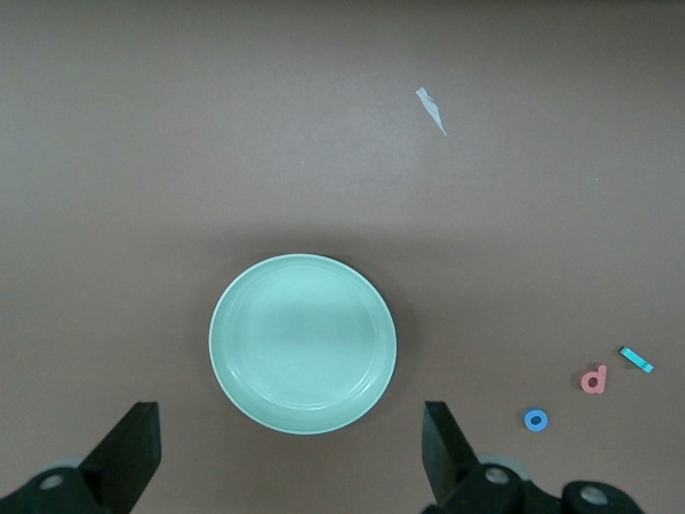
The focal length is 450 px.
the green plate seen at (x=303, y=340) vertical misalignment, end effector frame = down 7.4 cm
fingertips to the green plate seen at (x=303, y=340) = 32.9 cm
